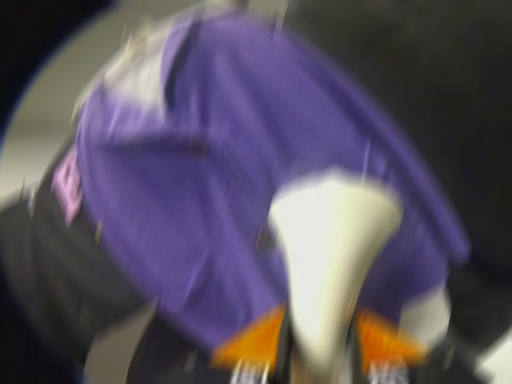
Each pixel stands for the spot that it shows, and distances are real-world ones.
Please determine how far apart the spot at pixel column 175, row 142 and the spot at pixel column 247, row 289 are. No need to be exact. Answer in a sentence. Taking depth into account, the spot at pixel column 175, row 142 and the spot at pixel column 247, row 289 are 19cm apart.
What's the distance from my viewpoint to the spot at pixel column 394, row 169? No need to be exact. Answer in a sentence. From the viewpoint of this photo, the spot at pixel column 394, row 169 is 17cm away.
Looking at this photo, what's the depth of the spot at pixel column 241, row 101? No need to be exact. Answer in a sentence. In this image, the depth of the spot at pixel column 241, row 101 is roughly 20cm.
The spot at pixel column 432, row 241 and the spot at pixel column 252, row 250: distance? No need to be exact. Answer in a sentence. The spot at pixel column 432, row 241 and the spot at pixel column 252, row 250 are 18cm apart.
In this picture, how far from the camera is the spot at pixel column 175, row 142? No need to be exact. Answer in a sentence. Relative to the camera, the spot at pixel column 175, row 142 sits at a depth of 21cm.
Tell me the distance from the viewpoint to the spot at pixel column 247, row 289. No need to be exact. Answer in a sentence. The photo places the spot at pixel column 247, row 289 at a depth of 22cm.
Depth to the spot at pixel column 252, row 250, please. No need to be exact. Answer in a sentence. Seen from the camera, the spot at pixel column 252, row 250 lies at a depth of 20cm.
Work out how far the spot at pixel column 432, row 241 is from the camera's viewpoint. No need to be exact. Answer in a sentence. The depth at the spot at pixel column 432, row 241 is 17cm.
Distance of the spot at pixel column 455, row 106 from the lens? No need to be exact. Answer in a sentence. The camera sees the spot at pixel column 455, row 106 at a depth of 37cm.
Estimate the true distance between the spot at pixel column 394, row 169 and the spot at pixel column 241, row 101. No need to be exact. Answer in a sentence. The Euclidean distance from the spot at pixel column 394, row 169 to the spot at pixel column 241, row 101 measures 16cm.
